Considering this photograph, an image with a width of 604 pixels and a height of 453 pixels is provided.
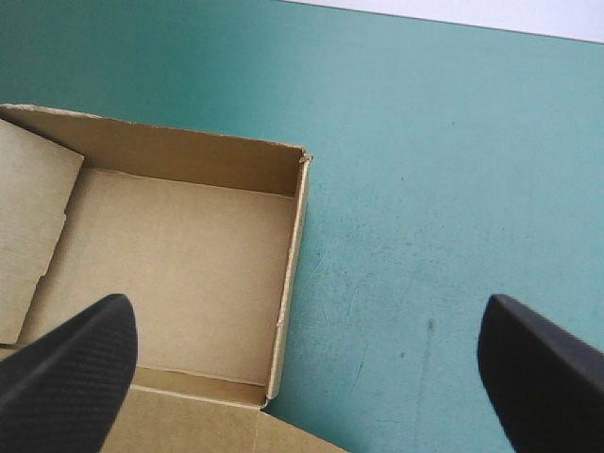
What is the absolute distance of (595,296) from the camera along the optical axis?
429 millimetres

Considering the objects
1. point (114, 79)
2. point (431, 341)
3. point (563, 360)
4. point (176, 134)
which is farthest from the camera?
point (114, 79)

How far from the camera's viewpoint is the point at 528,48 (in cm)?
54.0

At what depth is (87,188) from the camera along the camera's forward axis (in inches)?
18.59

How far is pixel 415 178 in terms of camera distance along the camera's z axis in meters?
0.476

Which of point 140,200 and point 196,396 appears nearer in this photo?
point 196,396

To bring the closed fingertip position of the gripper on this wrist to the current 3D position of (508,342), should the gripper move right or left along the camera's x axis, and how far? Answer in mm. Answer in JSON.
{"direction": "right", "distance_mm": 46}

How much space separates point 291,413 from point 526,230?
278 millimetres

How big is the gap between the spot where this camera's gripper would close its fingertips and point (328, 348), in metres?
0.308

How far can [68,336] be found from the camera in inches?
3.72

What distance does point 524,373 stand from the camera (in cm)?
10.1

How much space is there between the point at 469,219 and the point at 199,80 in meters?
0.326

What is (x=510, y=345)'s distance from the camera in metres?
0.106

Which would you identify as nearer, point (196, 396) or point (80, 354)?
point (80, 354)

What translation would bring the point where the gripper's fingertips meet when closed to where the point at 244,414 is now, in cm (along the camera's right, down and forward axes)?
(-3.8, 10.4, 18.3)

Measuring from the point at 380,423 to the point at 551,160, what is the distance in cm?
31.0

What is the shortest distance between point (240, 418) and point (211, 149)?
205 millimetres

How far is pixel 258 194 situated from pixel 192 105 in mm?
133

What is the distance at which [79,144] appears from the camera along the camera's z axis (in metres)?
0.427

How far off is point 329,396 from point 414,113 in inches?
11.82

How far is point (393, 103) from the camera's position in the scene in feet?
1.681

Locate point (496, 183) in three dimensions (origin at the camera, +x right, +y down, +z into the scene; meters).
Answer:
(0.198, -0.021, 0.474)

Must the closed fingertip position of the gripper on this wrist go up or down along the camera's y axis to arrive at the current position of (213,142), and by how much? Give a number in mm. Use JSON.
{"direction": "up", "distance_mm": 82}

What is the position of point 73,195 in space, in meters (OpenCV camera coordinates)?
(-0.227, -0.009, 0.469)

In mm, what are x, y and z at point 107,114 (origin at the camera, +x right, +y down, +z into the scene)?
(-210, -97, 509)

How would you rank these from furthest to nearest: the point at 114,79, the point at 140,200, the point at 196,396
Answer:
1. the point at 114,79
2. the point at 140,200
3. the point at 196,396

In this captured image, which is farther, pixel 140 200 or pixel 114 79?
pixel 114 79
